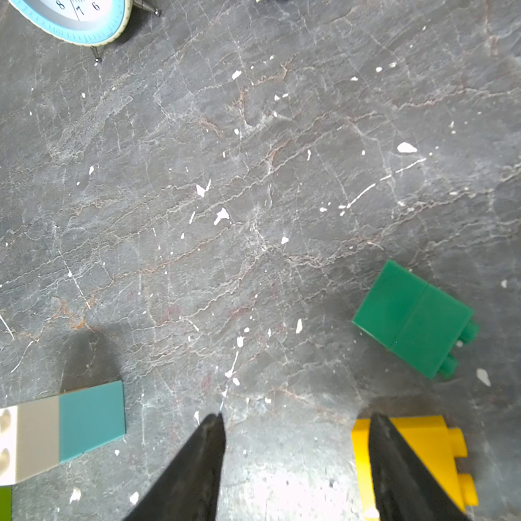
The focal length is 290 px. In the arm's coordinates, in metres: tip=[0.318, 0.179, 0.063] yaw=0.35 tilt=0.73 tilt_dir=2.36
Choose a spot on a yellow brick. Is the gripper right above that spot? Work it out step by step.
Yellow brick: at (430, 447)
Going straight down, the gripper lands at: (338, 391)
Offset right in the picture ≈ 0.040 m
Offset up in the picture ≈ -0.013 m
Picture right, in the arm's axes = (cos(yaw), sin(yaw)) = (cos(0.35), sin(0.35)) = (0.939, 0.343)
Picture up, in the arm's axes = (-sin(yaw), cos(yaw)) = (-0.343, 0.939)
Move = offset right × picture right + offset up × picture up = 0.040 × (0.939, 0.343) + (-0.013) × (-0.343, 0.939) = (0.042, 0.002) m
Goal = tip + move = (0.318, 0.179) + (0.042, 0.002) = (0.360, 0.181) m
Length of the move = √(0.042² + 0.002²) = 0.042 m
Lined up (within 0.02 m)? 0.042 ≥ 0.02, so no
